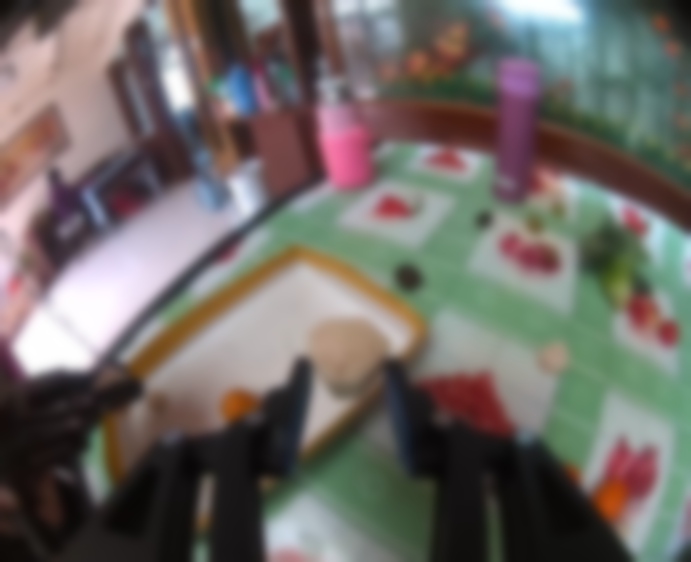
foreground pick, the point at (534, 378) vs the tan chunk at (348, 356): the tan chunk at (348, 356)
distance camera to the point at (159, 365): 25 cm
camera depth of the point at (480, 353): 22 cm
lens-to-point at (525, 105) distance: 26 cm
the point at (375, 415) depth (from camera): 20 cm
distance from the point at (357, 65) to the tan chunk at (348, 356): 147 cm
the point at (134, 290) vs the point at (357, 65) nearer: the point at (357, 65)
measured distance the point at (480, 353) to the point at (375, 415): 10 cm
